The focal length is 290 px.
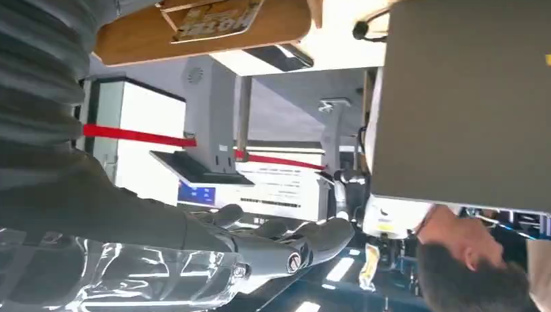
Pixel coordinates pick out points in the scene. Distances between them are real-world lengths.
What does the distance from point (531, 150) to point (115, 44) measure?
359 mm

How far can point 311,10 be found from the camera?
176mm

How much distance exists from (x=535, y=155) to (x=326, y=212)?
7105mm

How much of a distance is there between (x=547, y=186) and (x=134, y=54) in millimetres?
344

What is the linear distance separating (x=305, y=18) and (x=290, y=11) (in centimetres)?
1.3

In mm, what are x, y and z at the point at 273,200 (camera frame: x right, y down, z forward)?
(-38, 1074, 7106)

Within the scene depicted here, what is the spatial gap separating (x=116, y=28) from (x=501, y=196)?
35.0 centimetres

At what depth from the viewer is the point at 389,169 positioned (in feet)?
0.881

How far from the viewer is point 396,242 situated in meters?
2.084

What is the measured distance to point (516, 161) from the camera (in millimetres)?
234

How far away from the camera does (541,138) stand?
0.234 meters

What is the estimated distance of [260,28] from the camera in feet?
0.650

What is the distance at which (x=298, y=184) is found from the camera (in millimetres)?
6925

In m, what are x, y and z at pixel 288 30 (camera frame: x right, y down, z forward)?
(0.008, -0.082, 0.191)

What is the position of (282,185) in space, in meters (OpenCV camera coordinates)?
(0.174, 0.708, 7.049)

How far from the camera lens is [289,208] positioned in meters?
6.981

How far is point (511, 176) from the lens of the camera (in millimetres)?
230

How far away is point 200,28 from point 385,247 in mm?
2175
